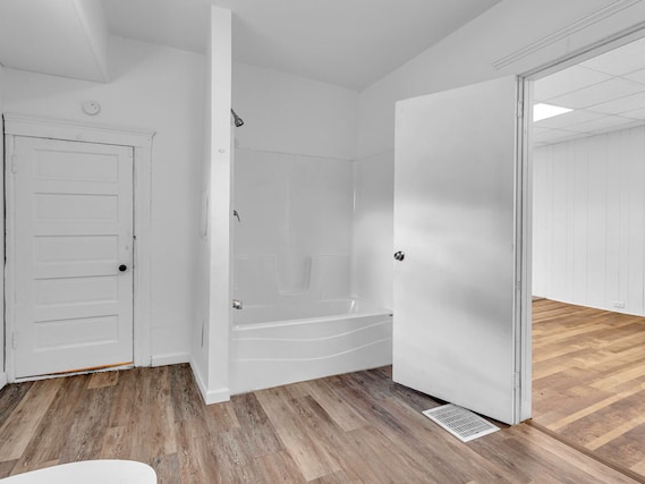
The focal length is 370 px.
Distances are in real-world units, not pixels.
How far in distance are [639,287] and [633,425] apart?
360cm

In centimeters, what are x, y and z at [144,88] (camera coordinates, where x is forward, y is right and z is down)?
(311, -148, -127)

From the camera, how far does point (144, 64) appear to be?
10.2 ft

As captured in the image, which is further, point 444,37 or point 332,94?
point 332,94

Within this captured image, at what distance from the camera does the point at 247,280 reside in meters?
3.61

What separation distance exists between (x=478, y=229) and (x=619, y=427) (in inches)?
56.1

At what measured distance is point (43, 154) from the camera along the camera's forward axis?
285cm

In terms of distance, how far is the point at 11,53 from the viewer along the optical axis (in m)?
2.53

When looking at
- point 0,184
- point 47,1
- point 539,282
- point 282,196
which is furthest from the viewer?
point 539,282

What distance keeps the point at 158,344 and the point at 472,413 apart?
251 cm

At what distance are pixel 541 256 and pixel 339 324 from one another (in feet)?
15.6

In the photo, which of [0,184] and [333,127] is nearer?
[0,184]

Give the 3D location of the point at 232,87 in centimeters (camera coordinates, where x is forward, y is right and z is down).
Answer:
(342, -82, -142)

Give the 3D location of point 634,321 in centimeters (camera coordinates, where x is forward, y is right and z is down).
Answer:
(463, 395, 101)

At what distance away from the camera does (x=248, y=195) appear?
11.9ft

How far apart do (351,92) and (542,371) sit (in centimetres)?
323

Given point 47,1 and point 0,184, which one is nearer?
point 47,1

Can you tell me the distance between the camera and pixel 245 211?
3632mm

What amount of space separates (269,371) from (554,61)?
2.67 m

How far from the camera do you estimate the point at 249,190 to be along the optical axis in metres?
3.64

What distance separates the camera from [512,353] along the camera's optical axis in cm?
221

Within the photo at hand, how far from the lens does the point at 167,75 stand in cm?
317

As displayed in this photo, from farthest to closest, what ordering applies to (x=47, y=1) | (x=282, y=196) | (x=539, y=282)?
(x=539, y=282)
(x=282, y=196)
(x=47, y=1)
